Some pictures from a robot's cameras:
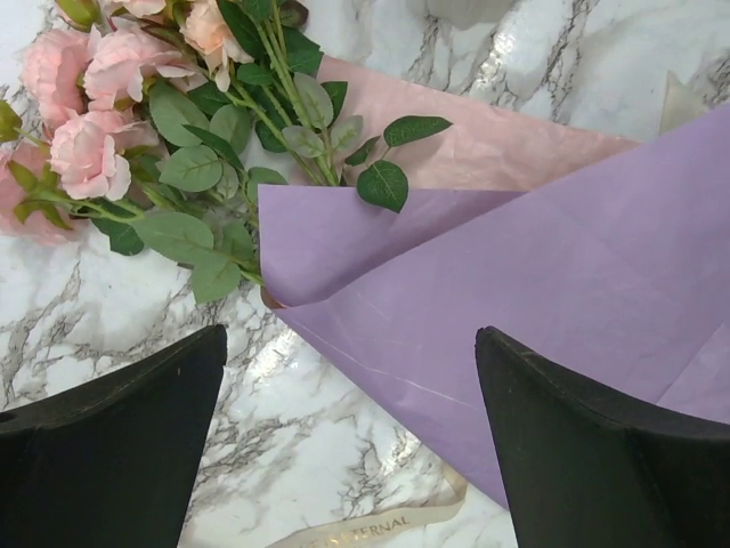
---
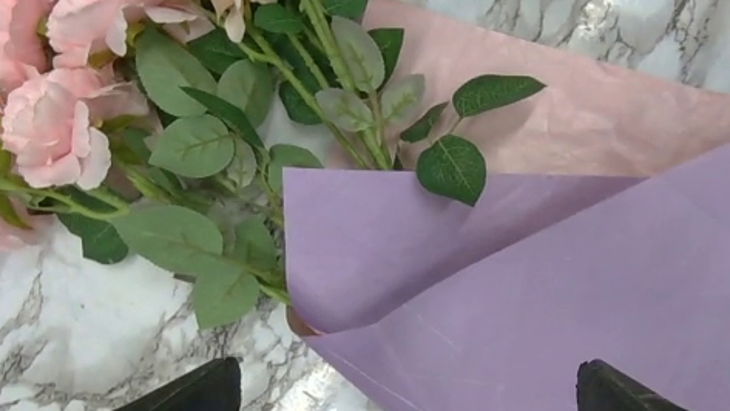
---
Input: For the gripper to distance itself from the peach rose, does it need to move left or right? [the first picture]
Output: Right
